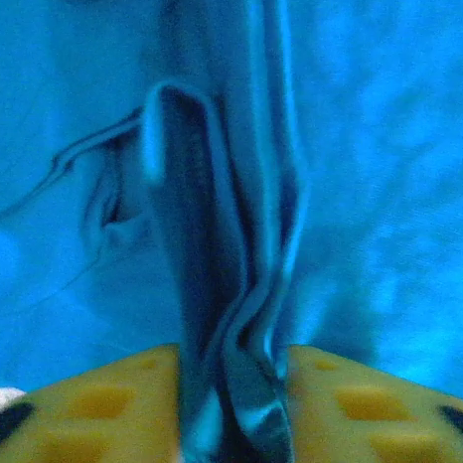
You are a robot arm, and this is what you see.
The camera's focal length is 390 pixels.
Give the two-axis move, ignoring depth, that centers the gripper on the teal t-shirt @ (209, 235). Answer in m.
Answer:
0.007 m left, 0.020 m up
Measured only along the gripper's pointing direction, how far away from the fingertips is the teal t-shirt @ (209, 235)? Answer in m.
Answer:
approx. 0.029 m
